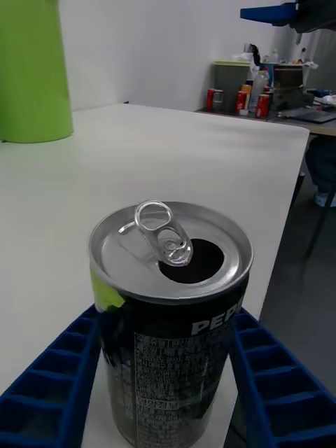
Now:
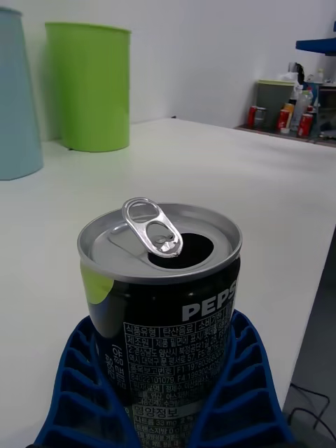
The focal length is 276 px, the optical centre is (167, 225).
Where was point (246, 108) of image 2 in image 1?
[204, 90]
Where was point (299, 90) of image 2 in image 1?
[255, 71]
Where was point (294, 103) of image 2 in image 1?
[251, 84]
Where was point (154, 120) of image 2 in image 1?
[105, 106]
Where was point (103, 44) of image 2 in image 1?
[24, 15]
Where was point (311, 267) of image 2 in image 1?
[263, 253]
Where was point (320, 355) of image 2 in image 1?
[290, 331]
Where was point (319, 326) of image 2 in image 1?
[288, 303]
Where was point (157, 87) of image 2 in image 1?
[104, 69]
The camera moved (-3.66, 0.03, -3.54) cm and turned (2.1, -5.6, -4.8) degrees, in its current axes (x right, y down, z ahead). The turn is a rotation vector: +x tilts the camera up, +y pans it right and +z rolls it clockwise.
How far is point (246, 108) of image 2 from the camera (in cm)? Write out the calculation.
Same point in image 1: (204, 90)
Lens distortion: small
Corrected for the turn = (204, 90) rotated by (-2.1, 5.6, 4.8) degrees = (242, 104)
Disparity in x = 242 - 246 = -4 px, too small to triangulate
Depth by eye: about 160.6 cm
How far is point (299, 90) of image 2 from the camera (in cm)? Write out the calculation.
Same point in image 1: (255, 71)
Lens distortion: small
Corrected for the turn = (255, 71) rotated by (-2.1, 5.6, 4.8) degrees = (296, 87)
Disparity in x = 296 - 299 = -3 px, too small to triangulate
Depth by eye: about 157.5 cm
